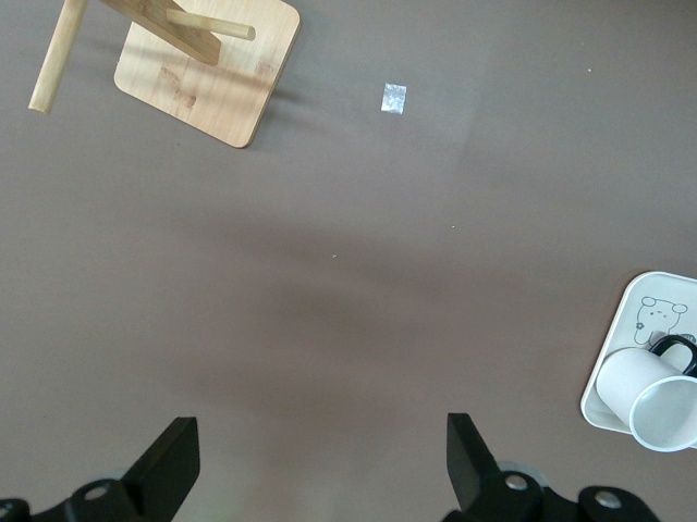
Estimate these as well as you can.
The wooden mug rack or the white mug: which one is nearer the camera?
The wooden mug rack
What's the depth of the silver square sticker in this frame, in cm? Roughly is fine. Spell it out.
Forty-seven centimetres
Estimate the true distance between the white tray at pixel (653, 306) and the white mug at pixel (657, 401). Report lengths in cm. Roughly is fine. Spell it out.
Twelve centimetres
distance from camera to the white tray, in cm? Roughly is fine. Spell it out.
Fifty-two centimetres
